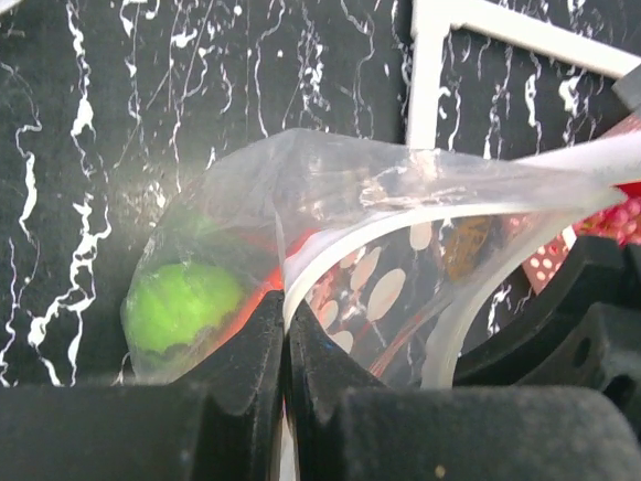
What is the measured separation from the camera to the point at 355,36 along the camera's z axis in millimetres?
437

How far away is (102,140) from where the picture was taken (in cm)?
35.4

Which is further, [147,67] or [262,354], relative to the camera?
[147,67]

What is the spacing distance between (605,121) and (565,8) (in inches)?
5.14

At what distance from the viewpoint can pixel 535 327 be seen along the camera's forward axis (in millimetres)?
151

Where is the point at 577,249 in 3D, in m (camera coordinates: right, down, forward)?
(0.077, 0.003, 0.147)

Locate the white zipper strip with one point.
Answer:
(352, 246)

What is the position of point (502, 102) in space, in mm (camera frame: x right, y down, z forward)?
(183, -140, 494)

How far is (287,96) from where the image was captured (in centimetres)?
41.0

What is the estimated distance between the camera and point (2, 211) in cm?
32.8

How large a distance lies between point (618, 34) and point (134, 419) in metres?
0.676

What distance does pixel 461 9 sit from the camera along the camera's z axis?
44.9 cm

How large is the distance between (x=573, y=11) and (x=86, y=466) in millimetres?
638

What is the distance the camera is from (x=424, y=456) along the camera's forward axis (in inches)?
1.21

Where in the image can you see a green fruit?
(180, 302)

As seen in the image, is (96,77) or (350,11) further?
(350,11)

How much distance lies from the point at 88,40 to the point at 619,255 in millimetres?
372

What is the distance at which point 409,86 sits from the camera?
0.455 metres

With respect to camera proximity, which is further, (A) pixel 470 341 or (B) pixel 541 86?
(B) pixel 541 86
